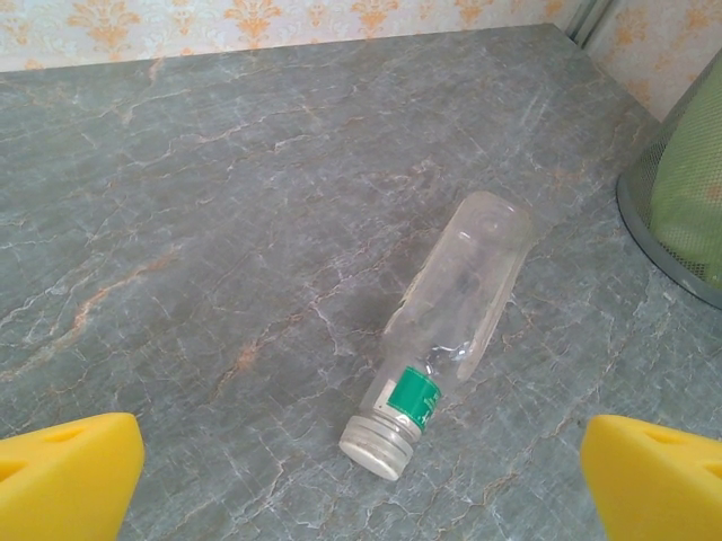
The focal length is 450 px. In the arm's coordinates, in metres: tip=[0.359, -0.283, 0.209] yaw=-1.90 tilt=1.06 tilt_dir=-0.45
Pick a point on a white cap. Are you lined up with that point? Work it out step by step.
White cap: at (372, 444)
Where the gripper would land if lowered straight down: (294, 521)
Gap right in the image ≈ 0.037 m
Gap up in the image ≈ 0.035 m
Image right, in the arm's axes = (cos(yaw), sin(yaw)) = (cos(-1.90), sin(-1.90)) = (-0.323, -0.946)
Image up, in the arm's axes = (-sin(yaw), cos(yaw)) = (0.946, -0.323)
Move = gap right · image right + gap up · image up = 0.037 · (-0.323, -0.946) + 0.035 · (0.946, -0.323) = (0.021, -0.046) m
Goal = tip + move = (0.359, -0.283) + (0.021, -0.046) = (0.380, -0.329) m
Length of the move = √(0.021² + (-0.046)²) = 0.051 m
Lined up (within 0.02 m)? 0.051 ≥ 0.02, so no
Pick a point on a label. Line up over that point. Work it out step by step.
Label: at (414, 397)
Where the gripper would land if lowered straight down: (294, 521)
Gap right in the image ≈ 0.061 m
Gap up in the image ≈ 0.060 m
Image right, in the arm's axes = (cos(yaw), sin(yaw)) = (cos(-1.90), sin(-1.90)) = (-0.323, -0.946)
Image up, in the arm's axes = (-sin(yaw), cos(yaw)) = (0.946, -0.323)
Move = gap right · image right + gap up · image up = 0.061 · (-0.323, -0.946) + 0.060 · (0.946, -0.323) = (0.037, -0.077) m
Goal = tip + move = (0.359, -0.283) + (0.037, -0.077) = (0.396, -0.360) m
Length of the move = √(0.037² + (-0.077)²) = 0.085 m
Already lined up (within 0.02 m)? 0.085 ≥ 0.02, so no
